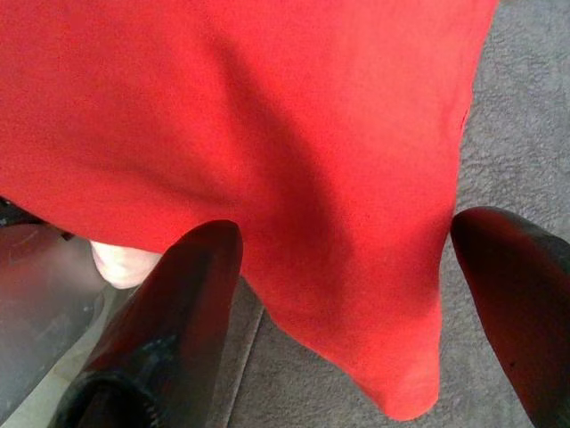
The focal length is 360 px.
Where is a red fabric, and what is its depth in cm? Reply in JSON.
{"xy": [299, 120], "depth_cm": 7.8}
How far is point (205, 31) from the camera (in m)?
0.074
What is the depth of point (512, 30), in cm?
15.6
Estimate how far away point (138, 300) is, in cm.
6.3
